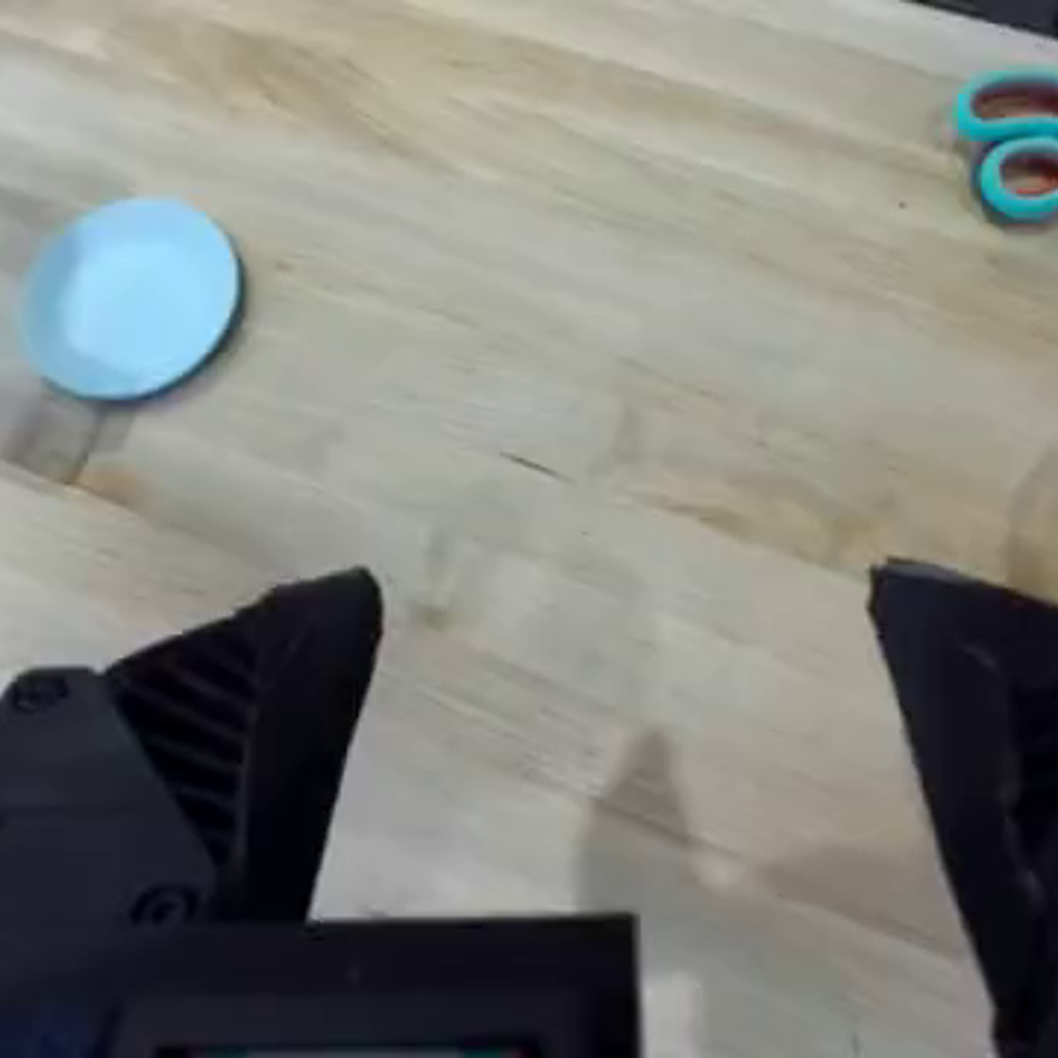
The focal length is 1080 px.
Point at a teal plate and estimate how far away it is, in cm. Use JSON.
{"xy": [130, 292], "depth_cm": 55.5}
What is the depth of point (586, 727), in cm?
47.3
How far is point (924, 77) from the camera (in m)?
0.562
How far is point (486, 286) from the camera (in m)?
0.545
